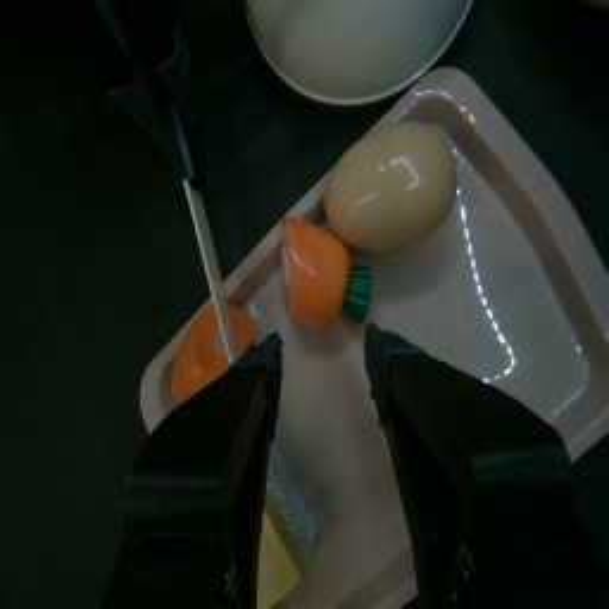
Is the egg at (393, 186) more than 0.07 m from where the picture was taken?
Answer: Yes
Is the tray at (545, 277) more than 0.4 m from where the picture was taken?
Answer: No
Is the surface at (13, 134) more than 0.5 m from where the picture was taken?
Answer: No
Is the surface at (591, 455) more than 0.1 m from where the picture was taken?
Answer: Yes
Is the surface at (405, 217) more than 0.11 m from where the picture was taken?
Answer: Yes
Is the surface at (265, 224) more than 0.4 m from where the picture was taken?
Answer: No
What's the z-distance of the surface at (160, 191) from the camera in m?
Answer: Around 0.216 m
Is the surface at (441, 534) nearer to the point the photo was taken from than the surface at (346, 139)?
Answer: Yes
